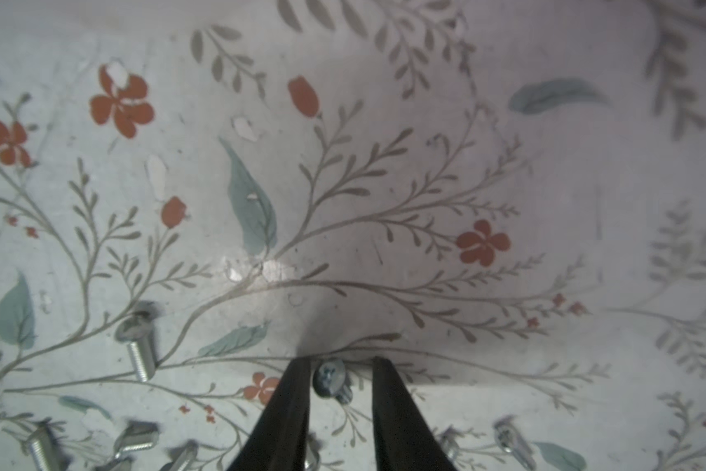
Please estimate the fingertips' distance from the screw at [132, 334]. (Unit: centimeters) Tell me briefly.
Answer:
The separation between the fingertips and the screw at [132, 334] measures 6.9 cm.
